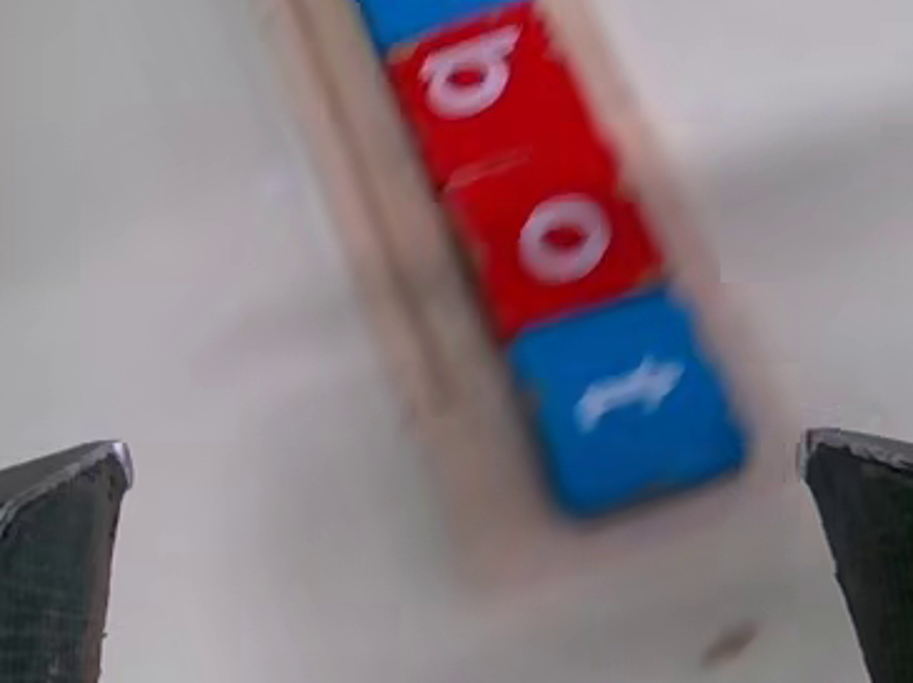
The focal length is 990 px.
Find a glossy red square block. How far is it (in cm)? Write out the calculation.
Position in the image: (559, 241)
Edge pixels: (474, 266), (637, 204)
Apparent span = √((637 − 474)² + (266 − 204)²) = 174 px
Real span ≈ 3.0 cm
Distance = focal length × real span ÷ apparent span = 990 × 3.0 ÷ 174 = 17.1 cm
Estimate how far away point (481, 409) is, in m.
0.17
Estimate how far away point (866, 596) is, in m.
0.09
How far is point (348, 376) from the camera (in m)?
0.18
